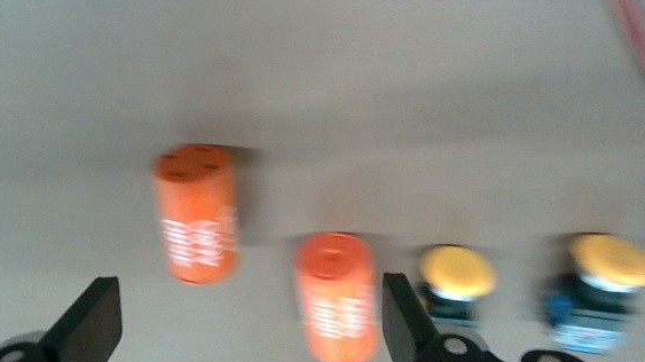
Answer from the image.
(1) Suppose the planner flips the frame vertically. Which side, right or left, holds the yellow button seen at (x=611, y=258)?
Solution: right
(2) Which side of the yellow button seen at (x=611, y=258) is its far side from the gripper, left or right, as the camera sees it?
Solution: right
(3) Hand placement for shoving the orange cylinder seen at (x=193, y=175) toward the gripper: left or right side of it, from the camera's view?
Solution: left
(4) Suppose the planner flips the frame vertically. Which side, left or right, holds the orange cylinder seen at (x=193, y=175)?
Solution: left
